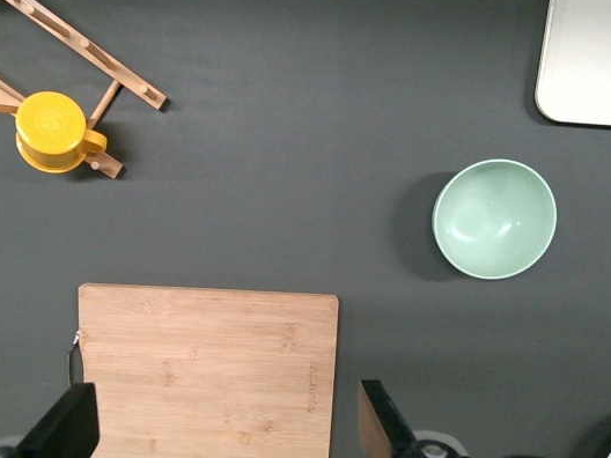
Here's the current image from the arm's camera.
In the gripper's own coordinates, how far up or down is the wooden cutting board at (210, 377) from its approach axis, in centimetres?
Down 15.1 cm.
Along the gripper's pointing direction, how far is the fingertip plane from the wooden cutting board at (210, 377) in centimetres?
40.4 cm.
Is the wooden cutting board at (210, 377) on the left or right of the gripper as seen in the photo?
Left.
